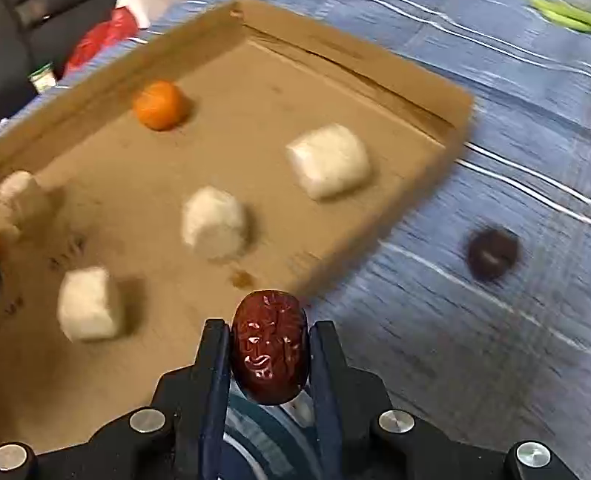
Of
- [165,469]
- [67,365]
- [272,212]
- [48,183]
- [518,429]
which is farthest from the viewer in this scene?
[48,183]

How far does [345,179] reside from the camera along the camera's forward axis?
213 mm

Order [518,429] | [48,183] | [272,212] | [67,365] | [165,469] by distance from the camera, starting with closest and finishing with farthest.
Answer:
[165,469]
[518,429]
[67,365]
[272,212]
[48,183]

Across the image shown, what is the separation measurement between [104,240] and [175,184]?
51 mm

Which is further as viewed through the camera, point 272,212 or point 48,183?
point 48,183

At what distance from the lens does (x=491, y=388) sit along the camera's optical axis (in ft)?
0.560

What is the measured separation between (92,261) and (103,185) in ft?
0.180

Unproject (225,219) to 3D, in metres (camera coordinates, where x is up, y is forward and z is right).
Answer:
(0.009, 0.199, -0.031)

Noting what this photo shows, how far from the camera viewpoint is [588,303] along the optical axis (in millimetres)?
184

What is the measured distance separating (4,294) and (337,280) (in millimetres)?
180

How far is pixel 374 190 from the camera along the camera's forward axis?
234 millimetres

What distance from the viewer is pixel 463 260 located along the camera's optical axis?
20.7 centimetres

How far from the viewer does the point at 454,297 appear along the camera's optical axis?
19.6cm

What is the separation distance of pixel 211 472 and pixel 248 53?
310 millimetres

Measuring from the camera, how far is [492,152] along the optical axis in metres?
0.244

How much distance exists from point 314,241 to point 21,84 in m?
0.962

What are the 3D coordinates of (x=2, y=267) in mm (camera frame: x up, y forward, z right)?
(-18, 226, -170)

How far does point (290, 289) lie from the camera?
17.0 cm

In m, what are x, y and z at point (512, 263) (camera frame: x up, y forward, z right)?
(-0.012, 0.188, 0.097)

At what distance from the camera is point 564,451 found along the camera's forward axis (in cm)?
14.9

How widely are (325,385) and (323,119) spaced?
20.4cm

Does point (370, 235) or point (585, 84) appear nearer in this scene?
point (370, 235)

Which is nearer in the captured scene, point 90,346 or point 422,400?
point 422,400
